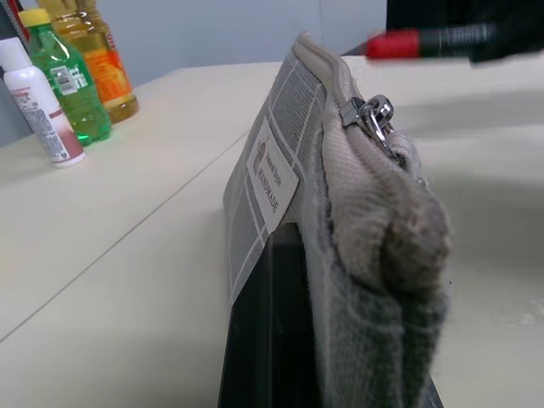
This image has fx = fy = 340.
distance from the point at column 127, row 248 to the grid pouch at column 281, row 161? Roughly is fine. 162 mm
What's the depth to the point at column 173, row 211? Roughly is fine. 271 mm
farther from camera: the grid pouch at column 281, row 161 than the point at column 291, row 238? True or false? true
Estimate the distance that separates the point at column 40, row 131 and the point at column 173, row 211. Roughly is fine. 224 mm
